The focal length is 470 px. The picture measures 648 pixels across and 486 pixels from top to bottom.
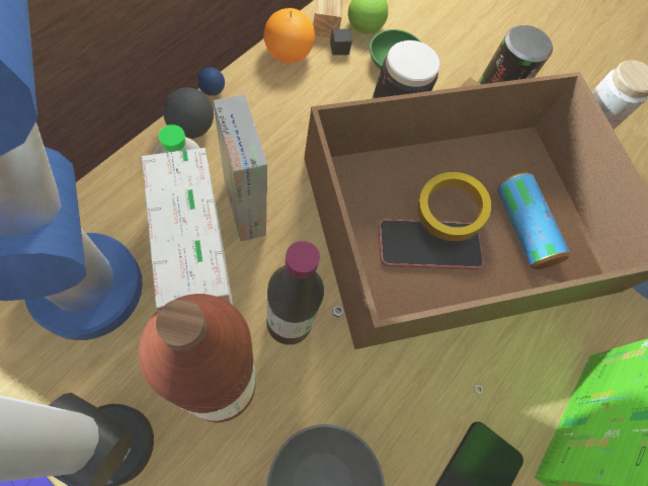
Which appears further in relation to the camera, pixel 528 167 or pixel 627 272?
pixel 528 167

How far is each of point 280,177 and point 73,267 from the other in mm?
355

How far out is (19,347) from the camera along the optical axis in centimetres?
56.6

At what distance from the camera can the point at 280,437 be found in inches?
22.17

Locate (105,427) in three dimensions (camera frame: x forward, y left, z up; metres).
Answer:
(0.417, 0.197, -0.167)

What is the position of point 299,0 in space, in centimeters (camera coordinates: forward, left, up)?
(107.0, 5.7, 55.2)

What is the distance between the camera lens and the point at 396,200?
0.712 meters

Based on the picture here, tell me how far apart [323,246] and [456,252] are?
18.9cm

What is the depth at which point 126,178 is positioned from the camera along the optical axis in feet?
2.221

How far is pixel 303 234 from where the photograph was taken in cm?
67.5

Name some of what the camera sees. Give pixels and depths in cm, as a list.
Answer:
- ball (188,111): 65.7 cm
- block (327,16): 79.5 cm
- bottle (199,356): 32.0 cm
- jar (407,70): 68.2 cm

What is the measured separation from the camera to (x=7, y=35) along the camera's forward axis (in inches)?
8.85

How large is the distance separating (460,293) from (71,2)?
0.663 m

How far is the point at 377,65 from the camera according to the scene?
792 millimetres

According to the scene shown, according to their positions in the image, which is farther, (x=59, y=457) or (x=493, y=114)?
(x=493, y=114)

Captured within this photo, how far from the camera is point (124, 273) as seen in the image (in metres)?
0.584

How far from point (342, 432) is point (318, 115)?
1.282ft
